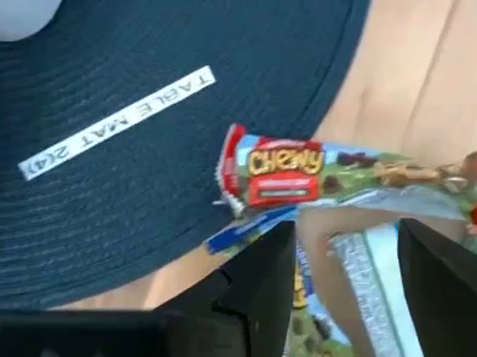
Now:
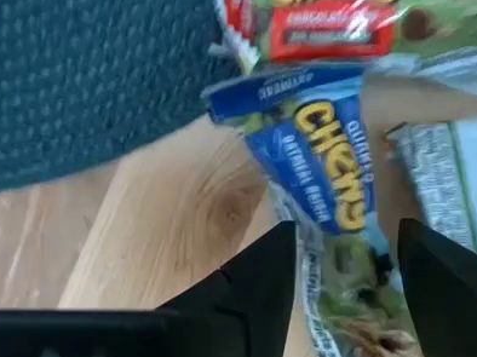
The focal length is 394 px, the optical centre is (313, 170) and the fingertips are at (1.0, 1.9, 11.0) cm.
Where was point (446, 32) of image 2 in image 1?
[347, 186]
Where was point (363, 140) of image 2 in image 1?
[301, 251]
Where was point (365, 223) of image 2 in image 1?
[306, 302]
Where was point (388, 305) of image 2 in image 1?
[331, 351]
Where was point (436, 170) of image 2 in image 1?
[357, 261]
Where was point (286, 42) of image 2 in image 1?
[259, 196]
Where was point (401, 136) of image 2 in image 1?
[335, 241]
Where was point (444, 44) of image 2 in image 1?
[349, 191]
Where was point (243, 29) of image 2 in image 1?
[234, 190]
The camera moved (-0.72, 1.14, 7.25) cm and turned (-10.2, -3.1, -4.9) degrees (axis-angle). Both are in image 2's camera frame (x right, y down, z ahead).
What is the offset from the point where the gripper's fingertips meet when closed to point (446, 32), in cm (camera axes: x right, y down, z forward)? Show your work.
Match in image 1: (347, 186)
Lens distortion: small
Corrected for the turn = (347, 186) rotated by (10.2, 3.1, 4.9) degrees = (371, 119)
Disparity in y = 119 - 32 = 87 px
Pixels from centre = 119 - 170 = -51 px
Depth = (focal length * move down - pixels from centre * move ahead) / disparity = (394 * 1.14 - (-51) * 7.25) / 87 = (449.16 - (-369.75)) / 87 = 818.91 / 87 = 9.4 cm
Right of the camera = (x - centre x) * depth / focal length = (446 - 313) * 9.4 / 394 = 3.2 cm
Down from the camera = (y - centre y) * depth / focal length = (32 - 170) * 9.4 / 394 = -3.3 cm
Offset = (right, down, depth) - fingertips = (3.2, -3.3, 9.4) - (1.0, 1.9, 11.0) = (2.2, -5.2, -1.6) cm
Between the fingers? no
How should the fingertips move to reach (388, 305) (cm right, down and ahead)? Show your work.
Match in image 1: (331, 351)
Lens distortion: small
Corrected for the turn = (331, 351) rotated by (10.2, 3.1, 4.9) degrees = (339, 274)
Disparity in x = 339 - 388 = -49 px
Pixels from centre = 339 - 313 = 26 px
Depth = (focal length * move right - pixels from centre * move ahead) / disparity = (394 * (-0.72) - 26 * 7.25) / (-49) = (-283.68 - 188.5) / (-49) = -472.18 / (-49) = 9.6 cm
Right of the camera = (x - centre x) * depth / focal length = (388 - 313) * 9.6 / 394 = 1.8 cm
Down from the camera = (y - centre y) * depth / focal length = (305 - 170) * 9.6 / 394 = 3.3 cm
Offset = (right, down, depth) - fingertips = (1.8, 3.3, 9.6) - (1.0, 1.9, 11.0) = (0.8, 1.4, -1.4) cm
Between the fingers? yes
